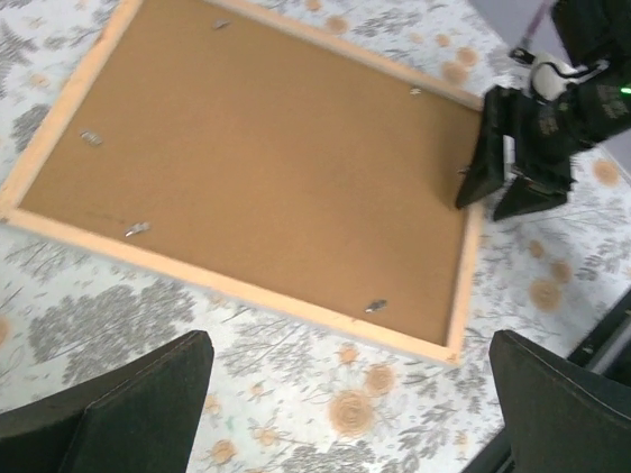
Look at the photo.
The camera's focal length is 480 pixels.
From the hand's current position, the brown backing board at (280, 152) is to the left.
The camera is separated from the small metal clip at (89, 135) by 46.0 centimetres.
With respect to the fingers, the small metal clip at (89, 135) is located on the left.
